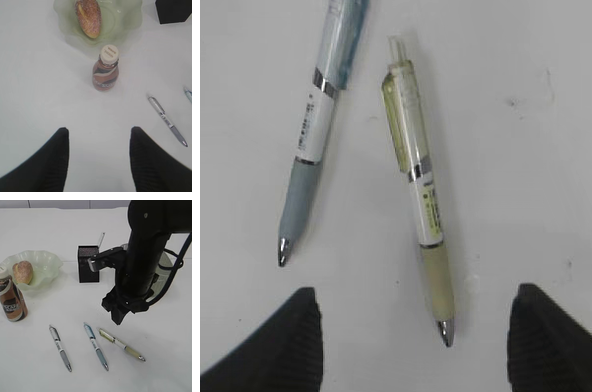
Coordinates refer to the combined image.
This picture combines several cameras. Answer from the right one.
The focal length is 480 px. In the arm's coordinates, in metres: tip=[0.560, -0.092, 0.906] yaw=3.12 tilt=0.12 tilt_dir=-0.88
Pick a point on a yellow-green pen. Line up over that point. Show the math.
Yellow-green pen: pixel (418, 189)
Where the gripper would land: (427, 176)
Gap right in the picture ≈ -0.005 m
Gap up in the picture ≈ -0.006 m
Picture right, in the arm's axes = (cos(yaw), sin(yaw)) = (cos(3.12), sin(3.12)) = (-1.000, 0.022)
Picture up, in the arm's axes = (-sin(yaw), cos(yaw)) = (-0.022, -1.000)
Move = gap right × picture right + gap up × picture up = -0.005 × (-1.000, 0.022) + (-0.006) × (-0.022, -1.000) = (0.005, 0.006) m
Target = tip + move = (0.560, -0.092) + (0.005, 0.006) = (0.565, -0.086) m
Length of the move = √(0.005² + 0.006²) = 0.008 m
Lined up to begin with (within 0.02 m)? 0.008 < 0.02, so yes
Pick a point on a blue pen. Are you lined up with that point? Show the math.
Blue pen: pixel (319, 118)
Where the gripper would land: (427, 176)
Gap right in the picture ≈ -0.050 m
Gap up in the picture ≈ 0.025 m
Picture right, in the arm's axes = (cos(yaw), sin(yaw)) = (cos(3.12), sin(3.12)) = (-1.000, 0.022)
Picture up, in the arm's axes = (-sin(yaw), cos(yaw)) = (-0.022, -1.000)
Move = gap right × picture right + gap up × picture up = -0.050 × (-1.000, 0.022) + 0.025 × (-0.022, -1.000) = (0.049, -0.026) m
Target = tip + move = (0.560, -0.092) + (0.049, -0.026) = (0.609, -0.118) m
Length of the move = √(0.049² + (-0.026)²) = 0.055 m
Lined up (within 0.02 m)? 0.055 ≥ 0.02, so no
